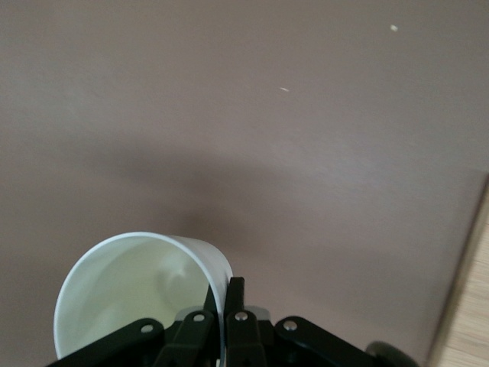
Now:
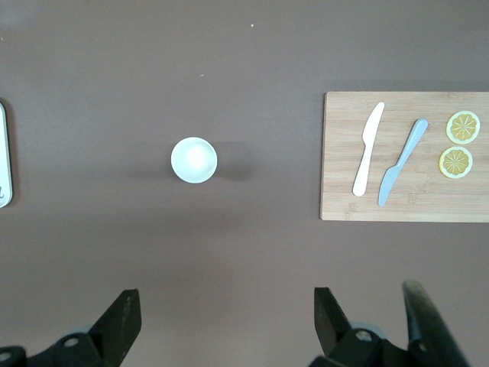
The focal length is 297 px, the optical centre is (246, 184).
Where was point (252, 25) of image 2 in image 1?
[389, 23]
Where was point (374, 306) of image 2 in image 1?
out of view
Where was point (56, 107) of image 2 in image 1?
[23, 76]
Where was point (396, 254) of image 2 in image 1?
out of view
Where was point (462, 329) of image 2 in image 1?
out of view
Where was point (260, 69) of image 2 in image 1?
[381, 101]
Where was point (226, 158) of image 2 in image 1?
[280, 236]
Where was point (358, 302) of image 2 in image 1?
out of view
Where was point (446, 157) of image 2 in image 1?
out of view
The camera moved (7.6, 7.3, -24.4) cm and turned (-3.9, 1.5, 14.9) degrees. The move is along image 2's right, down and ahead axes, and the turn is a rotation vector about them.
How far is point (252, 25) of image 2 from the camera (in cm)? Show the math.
Same point in image 1: (389, 23)
Lens distortion: small
Corrected for the turn = (389, 23) rotated by (3.9, -1.5, -14.9) degrees = (336, -34)
Shift in x = 336 − 252 = 84 px
Pixels from centre = 336 − 246 = 90 px
Depth = (focal length × move right − pixels from centre × move ahead) / shift = (297 × 7.6 − 90 × (-24.4)) / 84 = (2257.2 − (-2196)) / 84 = 4453.2 / 84 = 53.0 cm
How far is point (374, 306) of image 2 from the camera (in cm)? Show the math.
Same point in image 1: out of view, so can't triangulate
Depth ≈ 59.0 cm
